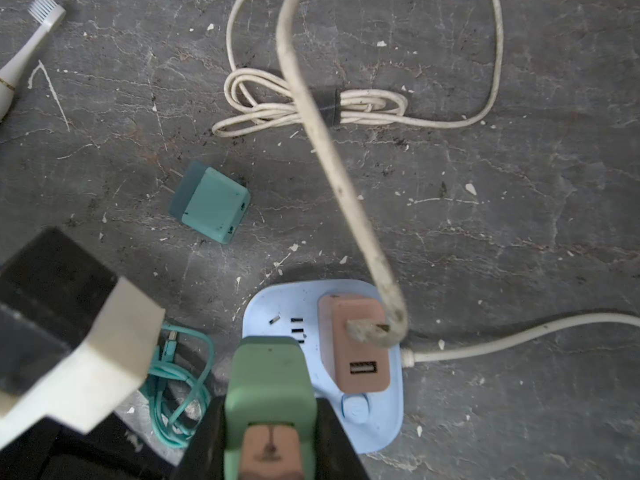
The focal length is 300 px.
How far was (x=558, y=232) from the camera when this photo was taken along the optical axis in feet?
0.775

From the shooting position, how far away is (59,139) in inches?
8.54

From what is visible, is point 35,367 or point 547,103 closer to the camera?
point 35,367

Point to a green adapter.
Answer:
(267, 371)

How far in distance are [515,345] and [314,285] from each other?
146 mm

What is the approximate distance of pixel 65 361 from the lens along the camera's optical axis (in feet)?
0.213

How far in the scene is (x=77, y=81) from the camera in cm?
22.3

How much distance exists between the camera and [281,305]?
189mm

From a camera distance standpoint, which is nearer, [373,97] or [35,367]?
[35,367]

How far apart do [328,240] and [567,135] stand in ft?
0.598

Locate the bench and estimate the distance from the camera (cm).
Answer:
(506, 206), 23.6 cm

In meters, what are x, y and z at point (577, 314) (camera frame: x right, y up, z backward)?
(0.170, -0.047, -0.232)

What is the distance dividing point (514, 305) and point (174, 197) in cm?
24.6

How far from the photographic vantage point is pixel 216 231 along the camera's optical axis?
0.635 feet

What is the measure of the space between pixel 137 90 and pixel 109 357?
0.760 ft

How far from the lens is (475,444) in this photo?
0.716 ft

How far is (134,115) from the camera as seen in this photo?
0.732 ft

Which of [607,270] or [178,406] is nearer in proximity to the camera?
[178,406]

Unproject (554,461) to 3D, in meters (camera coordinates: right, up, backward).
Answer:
(0.150, -0.135, -0.221)
